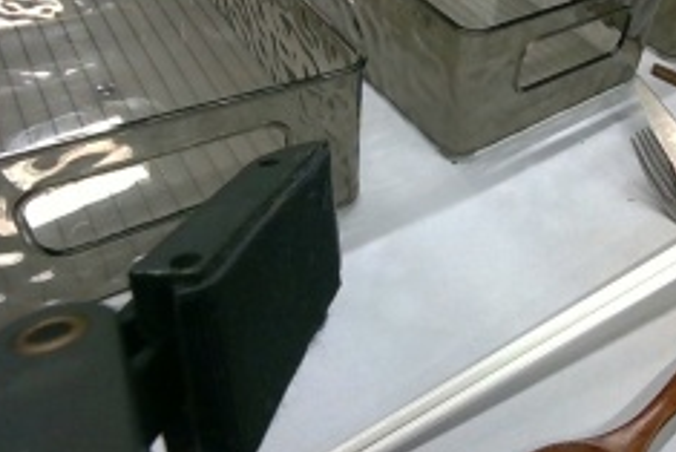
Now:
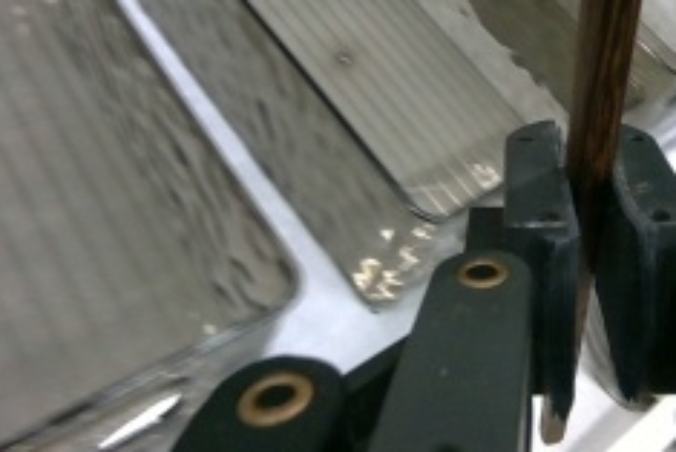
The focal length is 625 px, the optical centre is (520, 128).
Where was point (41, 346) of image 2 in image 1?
[206, 173]
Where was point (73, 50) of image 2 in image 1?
[227, 14]
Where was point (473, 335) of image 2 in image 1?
on the gripper
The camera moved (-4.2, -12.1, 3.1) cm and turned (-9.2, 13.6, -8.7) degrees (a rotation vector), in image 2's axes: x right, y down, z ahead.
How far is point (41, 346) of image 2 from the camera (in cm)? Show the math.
Same point in image 1: (206, 173)
Lens distortion: small
Corrected for the turn = (206, 173) rotated by (9.2, -13.6, 8.7) degrees = (-9, 2)
Shift in y = 2 - 346 = -344 px
Pixels from centre = 2 - 128 = -126 px
Depth = (focal length * move down - pixels from centre * move ahead) / shift = (625 * (-12.1) - (-126) * 3.1) / (-344) = (-7562.5 - (-390.6)) / (-344) = -7171.9 / (-344) = 20.8 cm
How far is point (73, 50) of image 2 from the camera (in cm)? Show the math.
Same point in image 1: (227, 14)
Lens distortion: small
Corrected for the turn = (227, 14) rotated by (9.2, -13.6, 8.7) degrees = (31, -189)
Shift in y = -189 - 50 = -239 px
Pixels from centre = -189 - 128 = -317 px
Depth = (focal length * move down - pixels from centre * move ahead) / shift = (625 * (-12.1) - (-317) * 3.1) / (-239) = (-7562.5 - (-982.7)) / (-239) = -6579.8 / (-239) = 27.5 cm
